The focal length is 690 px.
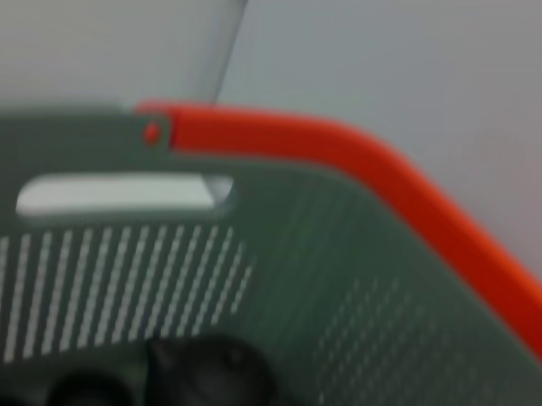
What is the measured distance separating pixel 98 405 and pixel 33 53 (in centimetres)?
33.8

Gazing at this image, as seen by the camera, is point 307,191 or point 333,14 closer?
point 307,191

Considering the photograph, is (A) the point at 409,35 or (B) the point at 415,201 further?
(A) the point at 409,35

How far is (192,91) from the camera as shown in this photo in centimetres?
67.0

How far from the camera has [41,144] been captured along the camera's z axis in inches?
12.29

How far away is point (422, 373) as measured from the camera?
0.384 meters

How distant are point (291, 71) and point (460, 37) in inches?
6.66

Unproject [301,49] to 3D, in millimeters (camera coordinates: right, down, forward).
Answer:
(25, -124, 565)

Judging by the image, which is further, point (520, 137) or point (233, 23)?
point (233, 23)

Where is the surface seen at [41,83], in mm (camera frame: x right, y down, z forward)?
(-209, -109, 637)

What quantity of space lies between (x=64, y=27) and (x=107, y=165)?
326mm

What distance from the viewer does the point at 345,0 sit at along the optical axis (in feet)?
1.717

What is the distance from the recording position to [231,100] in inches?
25.78

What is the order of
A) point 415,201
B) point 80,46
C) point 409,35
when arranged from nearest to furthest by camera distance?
point 415,201, point 409,35, point 80,46

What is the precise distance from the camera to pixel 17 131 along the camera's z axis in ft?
1.003

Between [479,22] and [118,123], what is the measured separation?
0.780ft

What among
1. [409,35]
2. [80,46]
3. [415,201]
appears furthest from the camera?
[80,46]

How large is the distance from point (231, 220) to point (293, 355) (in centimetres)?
12.9

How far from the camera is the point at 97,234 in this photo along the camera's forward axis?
1.186 ft

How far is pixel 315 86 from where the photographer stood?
0.558 metres

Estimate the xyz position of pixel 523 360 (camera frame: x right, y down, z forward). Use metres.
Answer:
(0.120, 0.076, 0.331)

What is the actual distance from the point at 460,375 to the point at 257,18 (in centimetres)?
36.9

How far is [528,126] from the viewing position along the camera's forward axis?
0.408 meters
